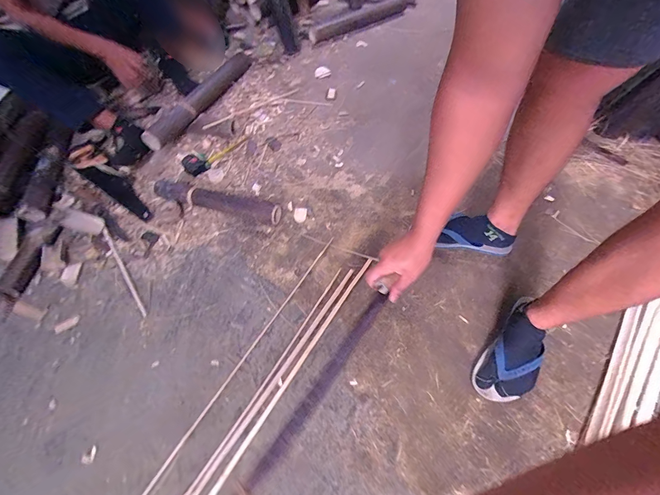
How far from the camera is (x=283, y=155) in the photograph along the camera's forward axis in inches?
44.56

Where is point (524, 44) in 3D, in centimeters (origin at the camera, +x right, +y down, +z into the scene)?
(20.4, -21.2, 33.0)

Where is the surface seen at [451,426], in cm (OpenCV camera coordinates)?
(27.1, 39.9, 70.3)

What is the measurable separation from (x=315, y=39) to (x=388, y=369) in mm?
1478

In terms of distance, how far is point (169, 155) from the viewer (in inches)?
44.53

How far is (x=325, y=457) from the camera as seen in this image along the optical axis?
0.69m

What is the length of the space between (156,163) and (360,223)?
75.9cm

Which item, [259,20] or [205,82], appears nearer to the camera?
[205,82]

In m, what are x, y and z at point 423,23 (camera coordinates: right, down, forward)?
(0.448, -1.068, 1.507)

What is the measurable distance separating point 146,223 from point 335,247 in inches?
24.02

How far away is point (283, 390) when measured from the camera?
749 mm

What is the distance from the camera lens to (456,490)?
64.3 cm

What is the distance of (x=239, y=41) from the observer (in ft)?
4.90

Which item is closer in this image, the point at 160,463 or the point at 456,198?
the point at 456,198

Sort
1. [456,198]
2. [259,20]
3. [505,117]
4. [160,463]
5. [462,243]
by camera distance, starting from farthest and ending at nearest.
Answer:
[259,20] → [462,243] → [160,463] → [456,198] → [505,117]

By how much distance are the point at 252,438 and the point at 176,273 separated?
19.25 inches

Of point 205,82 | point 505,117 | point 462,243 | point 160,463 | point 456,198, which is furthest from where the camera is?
point 205,82

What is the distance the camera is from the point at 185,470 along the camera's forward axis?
0.68m

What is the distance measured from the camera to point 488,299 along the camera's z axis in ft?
2.73

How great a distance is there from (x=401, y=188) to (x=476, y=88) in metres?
0.66

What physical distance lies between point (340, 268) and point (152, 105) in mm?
1015

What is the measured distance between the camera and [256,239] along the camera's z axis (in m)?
0.97

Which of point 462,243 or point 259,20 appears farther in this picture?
point 259,20
